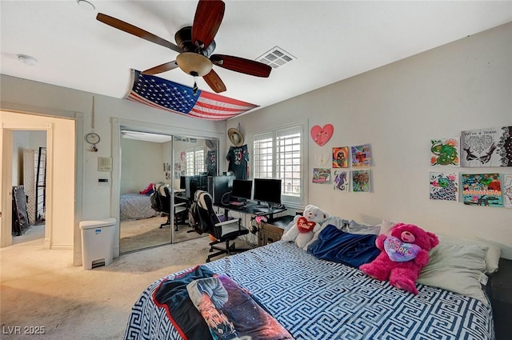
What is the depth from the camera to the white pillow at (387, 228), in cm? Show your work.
Edge pixels: (387, 220), (379, 235)
Actual span parallel to the image plane ≈ 15.5 cm
Apparent span = √((387 − 379)² + (235 − 220)²) = 17 px
Focal length ≈ 200 px
Distance = focal length × actual span ÷ apparent span = 200 × 15.5 ÷ 17 = 182.4 cm
